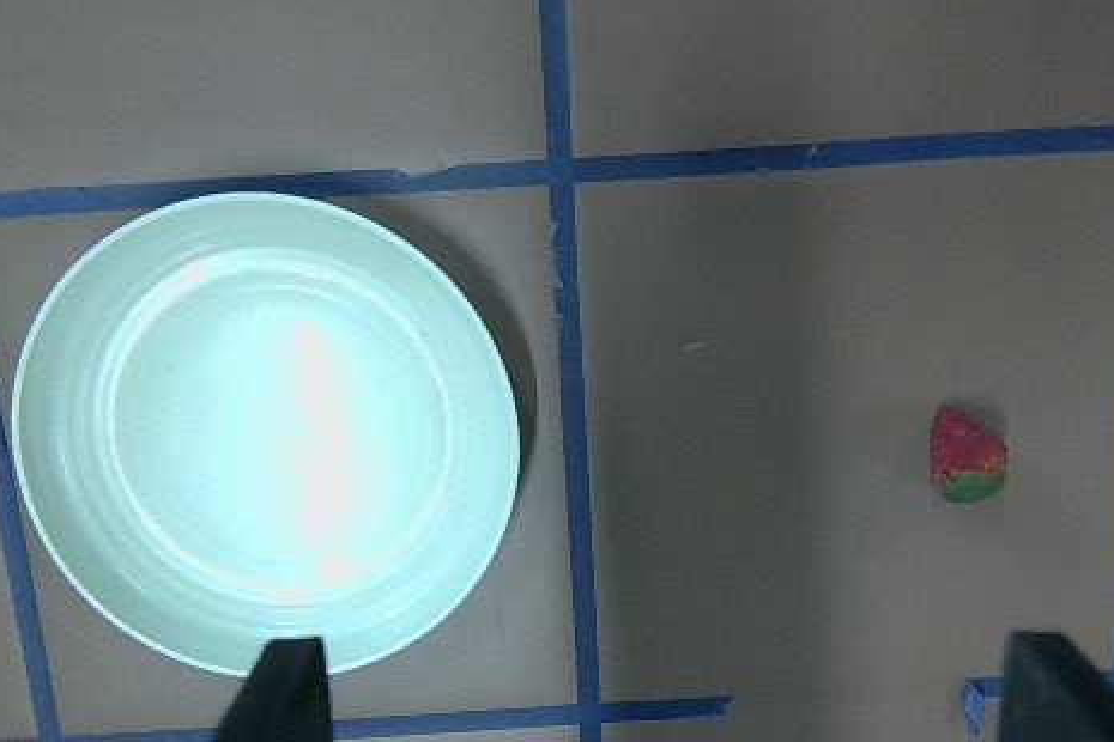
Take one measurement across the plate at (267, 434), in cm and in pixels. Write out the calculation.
Real size ≈ 19.9 cm
Edge pixels: (13, 434), (518, 434)
Size in the image = 518 − 13 = 505 px
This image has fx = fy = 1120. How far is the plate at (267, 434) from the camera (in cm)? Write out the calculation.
Depth = focal length × real size / size in the image = 1120 × 19.9 / 505 = 44.1 cm
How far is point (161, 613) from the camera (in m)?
0.46
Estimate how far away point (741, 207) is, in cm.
44.5
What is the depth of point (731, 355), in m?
0.46
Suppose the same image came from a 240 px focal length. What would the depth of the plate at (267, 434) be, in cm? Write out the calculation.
Depth = focal length × real size / size in the image = 240 × 19.9 / 505 = 9.5 cm
